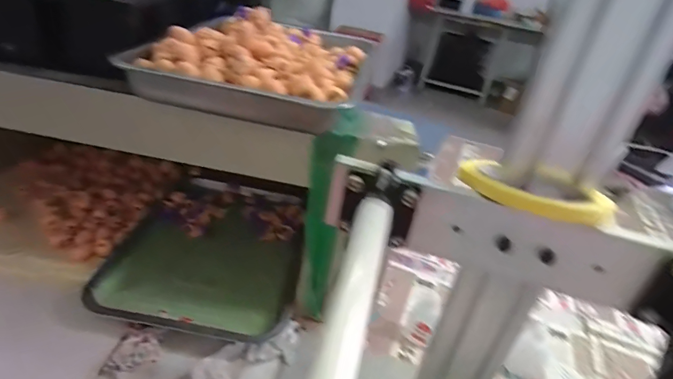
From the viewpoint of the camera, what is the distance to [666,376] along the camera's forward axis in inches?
12.02

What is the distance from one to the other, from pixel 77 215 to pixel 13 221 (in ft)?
0.311

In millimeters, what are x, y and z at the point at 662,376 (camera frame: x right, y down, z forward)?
(222, 128, 308)

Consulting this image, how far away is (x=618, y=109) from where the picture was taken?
0.273 metres

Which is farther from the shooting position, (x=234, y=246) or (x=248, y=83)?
(x=234, y=246)

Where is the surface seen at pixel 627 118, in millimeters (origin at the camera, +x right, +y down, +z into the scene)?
(182, -45, 275)

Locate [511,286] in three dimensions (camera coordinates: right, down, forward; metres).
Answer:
(0.139, 0.077, 0.348)

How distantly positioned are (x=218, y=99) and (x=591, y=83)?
0.318 meters

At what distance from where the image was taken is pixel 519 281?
34.3 cm

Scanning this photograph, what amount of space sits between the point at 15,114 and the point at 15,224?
9.30 inches

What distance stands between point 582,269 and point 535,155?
94mm

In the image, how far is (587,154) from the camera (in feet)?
0.960

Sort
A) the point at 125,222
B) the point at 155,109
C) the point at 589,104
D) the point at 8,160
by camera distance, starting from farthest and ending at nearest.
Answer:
the point at 8,160 → the point at 125,222 → the point at 155,109 → the point at 589,104

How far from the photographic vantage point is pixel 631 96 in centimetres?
26.8

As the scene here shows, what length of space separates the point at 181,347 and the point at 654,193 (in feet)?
3.477

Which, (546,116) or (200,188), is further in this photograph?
(200,188)

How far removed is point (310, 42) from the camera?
60.1cm

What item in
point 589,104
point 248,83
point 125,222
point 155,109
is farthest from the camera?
point 125,222

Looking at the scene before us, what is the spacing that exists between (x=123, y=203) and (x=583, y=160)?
2.133ft

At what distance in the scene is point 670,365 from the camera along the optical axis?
0.995 feet

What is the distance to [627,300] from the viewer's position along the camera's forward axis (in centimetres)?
32.1

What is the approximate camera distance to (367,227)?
0.266 metres
